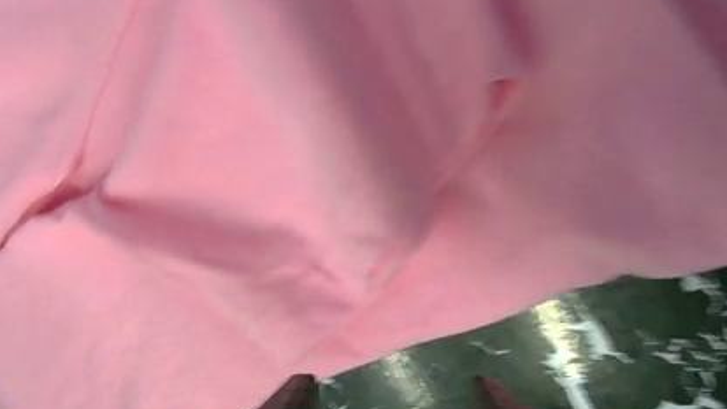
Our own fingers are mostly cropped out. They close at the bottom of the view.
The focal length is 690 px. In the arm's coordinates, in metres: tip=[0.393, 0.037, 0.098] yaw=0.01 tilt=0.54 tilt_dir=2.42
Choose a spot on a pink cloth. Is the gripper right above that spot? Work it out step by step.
Pink cloth: pixel (187, 139)
Spot straight below the gripper: (495, 251)
Offset right in the image ≈ -0.106 m
Offset up in the image ≈ 0.024 m
Image right, in the arm's axes = (cos(yaw), sin(yaw)) = (cos(0.01), sin(0.01)) = (1.000, 0.010)
Image up, in the arm's axes = (-sin(yaw), cos(yaw)) = (-0.010, 1.000)
Move = offset right × image right + offset up × image up = -0.106 × (1.000, 0.010) + 0.024 × (-0.010, 1.000) = (-0.106, 0.023) m
Target = tip + move = (0.393, 0.037) + (-0.106, 0.023) = (0.287, 0.060) m
Length of the move = √((-0.106)² + 0.023²) = 0.108 m
Lined up (within 0.02 m)? 0.108 ≥ 0.02, so no
